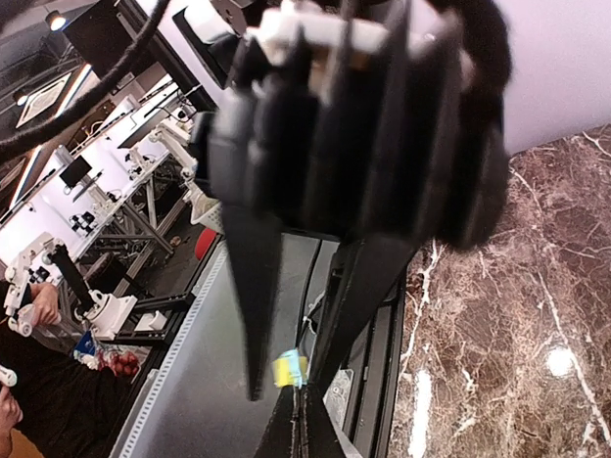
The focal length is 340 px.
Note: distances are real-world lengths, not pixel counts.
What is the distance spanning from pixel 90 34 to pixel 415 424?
95.6cm

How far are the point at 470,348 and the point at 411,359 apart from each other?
7.0cm

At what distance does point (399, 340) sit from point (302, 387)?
335 mm

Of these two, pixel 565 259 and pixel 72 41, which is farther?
pixel 72 41

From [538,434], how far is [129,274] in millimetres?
3382

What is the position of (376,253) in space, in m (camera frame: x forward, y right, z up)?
(0.106, 0.023, -0.008)

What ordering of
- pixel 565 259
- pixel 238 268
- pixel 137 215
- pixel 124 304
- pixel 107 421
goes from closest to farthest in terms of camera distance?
1. pixel 238 268
2. pixel 565 259
3. pixel 107 421
4. pixel 124 304
5. pixel 137 215

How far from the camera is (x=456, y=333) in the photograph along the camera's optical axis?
0.349 m

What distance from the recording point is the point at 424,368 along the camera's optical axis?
34.0cm

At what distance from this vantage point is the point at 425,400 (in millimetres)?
310

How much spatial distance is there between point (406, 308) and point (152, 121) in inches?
31.47

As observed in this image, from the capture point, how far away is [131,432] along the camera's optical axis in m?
0.506

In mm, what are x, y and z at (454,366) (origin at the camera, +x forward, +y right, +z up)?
(320, 163, -149)

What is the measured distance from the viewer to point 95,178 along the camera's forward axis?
2.804m

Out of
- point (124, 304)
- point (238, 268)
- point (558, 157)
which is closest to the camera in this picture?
point (238, 268)

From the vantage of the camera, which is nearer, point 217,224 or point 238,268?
point 238,268

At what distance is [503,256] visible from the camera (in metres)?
0.381

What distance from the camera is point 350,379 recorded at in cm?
38.3

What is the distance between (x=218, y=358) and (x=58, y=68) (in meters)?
4.929

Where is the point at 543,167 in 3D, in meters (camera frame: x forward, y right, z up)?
(0.438, 0.381, 0.097)

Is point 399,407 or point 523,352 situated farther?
point 399,407

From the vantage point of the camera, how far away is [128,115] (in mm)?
3543

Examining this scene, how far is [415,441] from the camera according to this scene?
281mm
